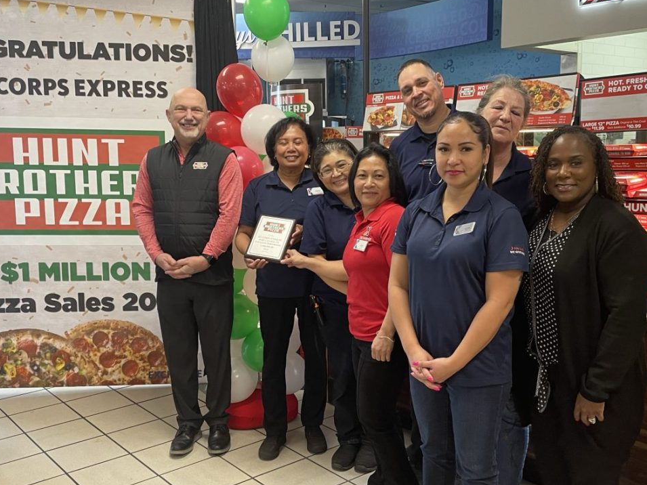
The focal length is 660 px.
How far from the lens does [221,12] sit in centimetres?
395

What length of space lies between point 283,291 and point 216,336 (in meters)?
0.47

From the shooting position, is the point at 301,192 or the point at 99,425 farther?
the point at 99,425

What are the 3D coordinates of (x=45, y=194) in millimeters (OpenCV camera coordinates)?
(-1664, -289, 4018)

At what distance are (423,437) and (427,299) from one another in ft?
1.78

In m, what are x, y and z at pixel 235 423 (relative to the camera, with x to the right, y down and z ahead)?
(-0.49, 1.01, 3.73)

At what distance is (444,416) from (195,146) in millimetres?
1824

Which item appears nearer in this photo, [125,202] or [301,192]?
[301,192]

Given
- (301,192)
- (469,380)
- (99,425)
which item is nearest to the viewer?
(469,380)

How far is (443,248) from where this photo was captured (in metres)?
2.07

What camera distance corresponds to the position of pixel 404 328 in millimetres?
2248

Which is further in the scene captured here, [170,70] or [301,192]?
[170,70]

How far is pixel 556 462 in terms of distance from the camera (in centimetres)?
232

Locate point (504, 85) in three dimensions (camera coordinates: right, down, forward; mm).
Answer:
(688, -598, 2525)

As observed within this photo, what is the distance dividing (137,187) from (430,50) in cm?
647

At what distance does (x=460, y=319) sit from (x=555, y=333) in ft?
1.15

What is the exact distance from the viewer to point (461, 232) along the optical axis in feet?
6.79

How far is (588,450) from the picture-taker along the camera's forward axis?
2.21 m

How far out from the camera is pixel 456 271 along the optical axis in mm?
2049

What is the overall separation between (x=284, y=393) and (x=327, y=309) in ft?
1.89

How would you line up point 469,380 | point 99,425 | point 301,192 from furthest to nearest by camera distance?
point 99,425 > point 301,192 > point 469,380

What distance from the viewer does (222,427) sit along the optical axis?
346 cm

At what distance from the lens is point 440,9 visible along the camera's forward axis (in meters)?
8.67
